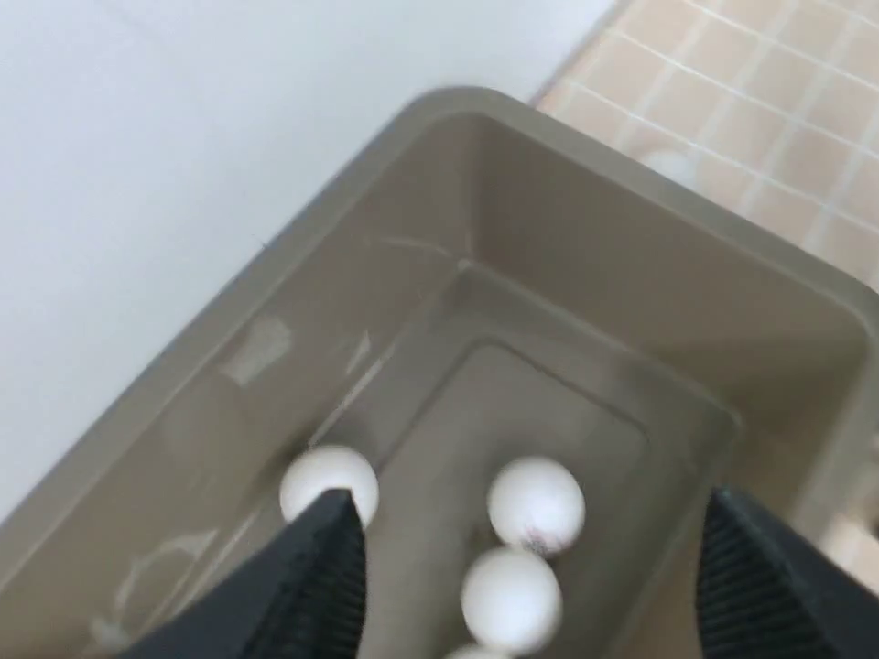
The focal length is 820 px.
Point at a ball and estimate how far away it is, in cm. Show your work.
Pixel: (330, 468)
Edge pixels: (281, 481), (379, 489)
Size in pixels = √((379 - 281)² + (489 - 481)²) = 98 px
Actual size ≈ 4.0 cm
Depth = focal length · actual size / size in pixels = 820 · 4.0 / 98 = 33.5 cm
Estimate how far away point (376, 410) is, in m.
0.385
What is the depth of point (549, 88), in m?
0.477
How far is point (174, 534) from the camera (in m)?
0.322
